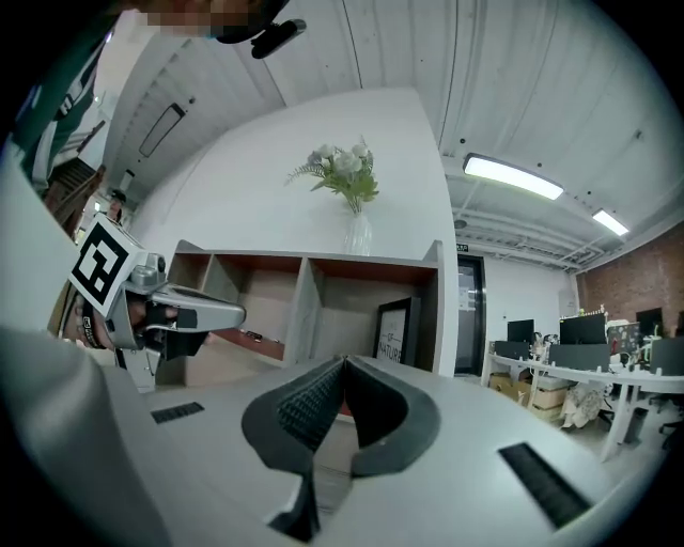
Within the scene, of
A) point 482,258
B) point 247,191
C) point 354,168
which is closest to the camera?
point 354,168

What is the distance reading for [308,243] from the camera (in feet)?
2.071

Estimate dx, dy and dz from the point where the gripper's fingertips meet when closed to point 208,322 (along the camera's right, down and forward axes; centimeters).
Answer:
(-13.8, 0.0, 3.5)

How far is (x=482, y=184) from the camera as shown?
1842 mm

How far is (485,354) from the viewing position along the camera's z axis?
116.47 inches

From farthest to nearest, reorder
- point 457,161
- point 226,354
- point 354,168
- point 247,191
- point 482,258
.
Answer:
point 482,258 > point 457,161 > point 247,191 > point 226,354 > point 354,168

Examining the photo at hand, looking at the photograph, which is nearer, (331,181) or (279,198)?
(331,181)

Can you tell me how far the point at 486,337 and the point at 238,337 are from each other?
4898 millimetres

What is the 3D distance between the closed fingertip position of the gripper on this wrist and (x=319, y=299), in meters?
0.390

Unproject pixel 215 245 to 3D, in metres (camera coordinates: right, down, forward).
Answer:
(-0.730, -0.159, 0.779)

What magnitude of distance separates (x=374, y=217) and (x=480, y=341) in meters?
4.574

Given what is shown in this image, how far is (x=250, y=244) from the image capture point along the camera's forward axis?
27.69 inches

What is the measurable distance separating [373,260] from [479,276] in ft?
15.622

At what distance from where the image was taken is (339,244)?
60.0 cm

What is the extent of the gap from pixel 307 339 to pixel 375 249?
0.371 m

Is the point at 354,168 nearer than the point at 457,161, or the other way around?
the point at 354,168

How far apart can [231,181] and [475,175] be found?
2.470 meters

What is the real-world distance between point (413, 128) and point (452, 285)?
0.980 metres

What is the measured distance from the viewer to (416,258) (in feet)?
1.708

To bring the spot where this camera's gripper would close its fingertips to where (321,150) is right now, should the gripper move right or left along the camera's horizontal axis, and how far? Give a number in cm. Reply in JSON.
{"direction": "left", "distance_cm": 5.7}

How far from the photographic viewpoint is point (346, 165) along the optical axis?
1.400 feet

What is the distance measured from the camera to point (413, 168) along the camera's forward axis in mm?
647

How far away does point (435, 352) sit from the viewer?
0.932 feet

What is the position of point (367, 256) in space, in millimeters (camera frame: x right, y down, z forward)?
(56, -37, 372)

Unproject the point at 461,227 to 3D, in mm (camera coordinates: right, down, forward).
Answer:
(2128, -829, 2475)

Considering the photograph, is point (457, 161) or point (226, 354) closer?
point (226, 354)

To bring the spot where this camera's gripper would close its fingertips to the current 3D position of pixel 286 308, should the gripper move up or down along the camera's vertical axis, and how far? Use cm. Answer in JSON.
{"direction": "down", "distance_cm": 7.2}
